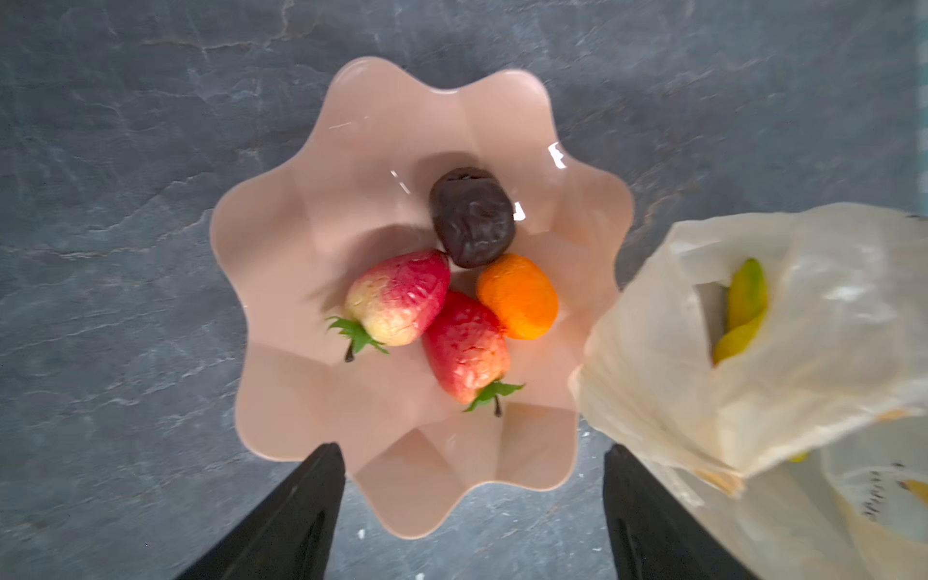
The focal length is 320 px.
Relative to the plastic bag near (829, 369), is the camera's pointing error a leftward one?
yes
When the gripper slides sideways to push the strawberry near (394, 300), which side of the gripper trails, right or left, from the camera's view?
right
